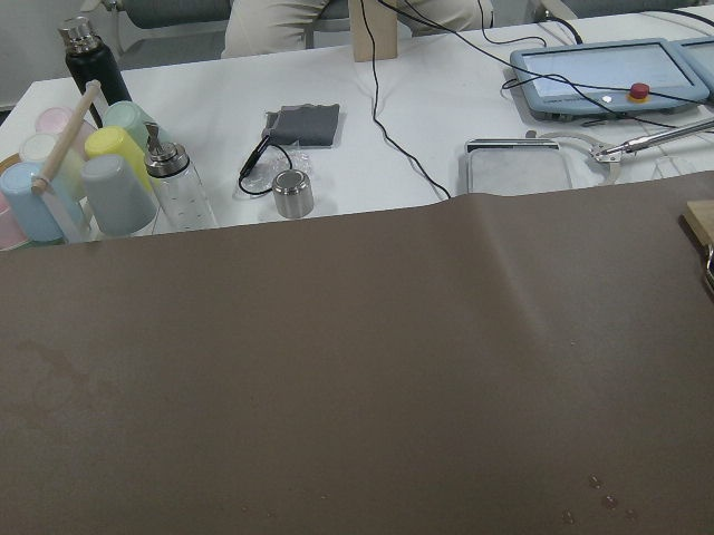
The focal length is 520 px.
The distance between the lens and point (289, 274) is 562 millimeters.
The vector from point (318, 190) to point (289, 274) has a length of 291 millimeters.
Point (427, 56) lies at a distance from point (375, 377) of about 844 millimeters.
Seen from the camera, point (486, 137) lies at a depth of 880 millimeters.
